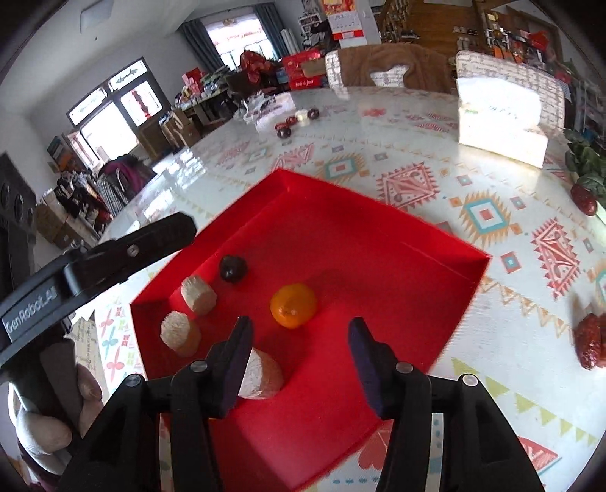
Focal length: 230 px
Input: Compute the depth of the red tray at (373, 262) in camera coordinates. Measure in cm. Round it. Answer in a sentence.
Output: From where the picture was taken, the red tray at (373, 262) is about 18 centimetres away.
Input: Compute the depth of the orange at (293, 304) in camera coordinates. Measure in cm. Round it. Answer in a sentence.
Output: From where the picture was taken, the orange at (293, 304) is about 15 centimetres away.
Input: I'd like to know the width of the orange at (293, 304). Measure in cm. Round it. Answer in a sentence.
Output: The true width of the orange at (293, 304) is 3 centimetres.
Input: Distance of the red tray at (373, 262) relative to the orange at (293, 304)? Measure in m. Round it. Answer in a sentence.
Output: The orange at (293, 304) and the red tray at (373, 262) sit about 0.08 metres from each other.
